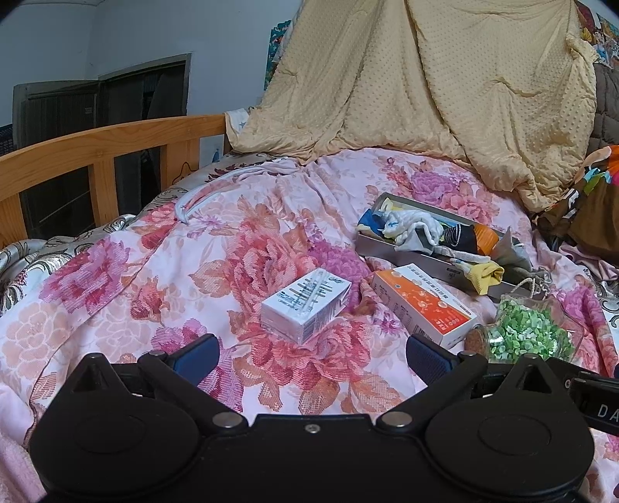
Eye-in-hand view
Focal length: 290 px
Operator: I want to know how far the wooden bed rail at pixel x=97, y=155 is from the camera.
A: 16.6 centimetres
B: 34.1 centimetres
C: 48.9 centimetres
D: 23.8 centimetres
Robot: B
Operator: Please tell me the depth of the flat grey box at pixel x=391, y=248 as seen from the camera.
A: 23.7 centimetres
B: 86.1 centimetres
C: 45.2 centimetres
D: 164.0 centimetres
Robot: C
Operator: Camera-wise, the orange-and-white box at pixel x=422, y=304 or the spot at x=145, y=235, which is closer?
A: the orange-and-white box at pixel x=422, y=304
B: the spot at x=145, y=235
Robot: B
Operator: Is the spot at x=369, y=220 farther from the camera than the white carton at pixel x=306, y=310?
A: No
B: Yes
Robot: B
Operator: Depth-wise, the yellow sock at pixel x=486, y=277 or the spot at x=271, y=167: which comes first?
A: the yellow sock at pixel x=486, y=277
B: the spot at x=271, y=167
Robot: A
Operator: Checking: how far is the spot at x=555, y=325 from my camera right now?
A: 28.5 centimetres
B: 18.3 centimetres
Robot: A
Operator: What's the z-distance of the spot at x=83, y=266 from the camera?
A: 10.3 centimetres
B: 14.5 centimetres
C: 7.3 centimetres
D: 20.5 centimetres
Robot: D
